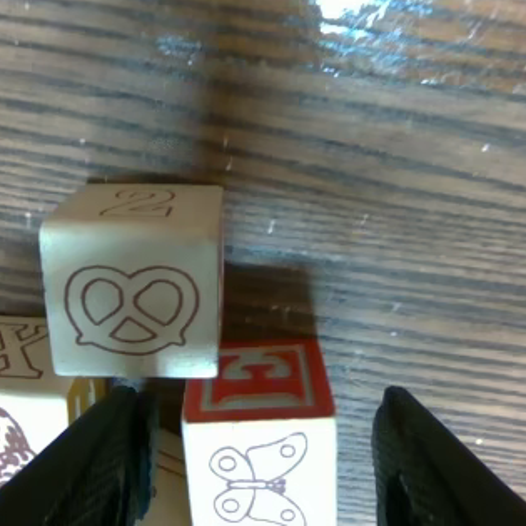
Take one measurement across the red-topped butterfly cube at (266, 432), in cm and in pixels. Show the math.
Actual span ≈ 2.8 cm
Endpoints: (184, 432), (334, 432)
Span in pixels = 334 - 184 = 150 px
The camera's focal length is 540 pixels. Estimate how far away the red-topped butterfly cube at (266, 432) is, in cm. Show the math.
Distance = focal length · actual span / span in pixels = 540 · 2.8 / 150 = 10.1 cm
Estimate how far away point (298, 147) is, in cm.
11.6
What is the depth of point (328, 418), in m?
0.101
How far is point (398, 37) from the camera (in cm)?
10.9
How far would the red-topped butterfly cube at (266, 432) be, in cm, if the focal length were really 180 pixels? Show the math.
Distance = focal length · actual span / span in pixels = 180 · 2.8 / 150 = 3.4 cm
